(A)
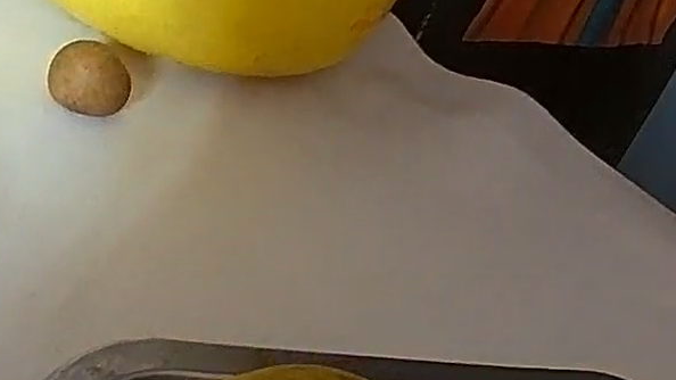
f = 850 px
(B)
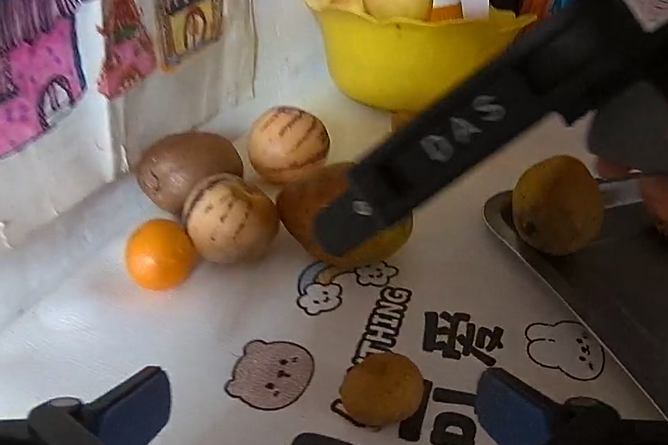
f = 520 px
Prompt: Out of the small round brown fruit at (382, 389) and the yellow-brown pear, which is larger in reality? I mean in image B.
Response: The yellow-brown pear.

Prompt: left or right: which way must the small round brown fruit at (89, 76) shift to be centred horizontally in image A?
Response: Right.

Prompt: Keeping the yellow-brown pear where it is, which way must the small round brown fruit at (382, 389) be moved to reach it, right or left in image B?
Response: Right.

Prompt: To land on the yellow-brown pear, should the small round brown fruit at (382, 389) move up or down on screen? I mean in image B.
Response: Up.

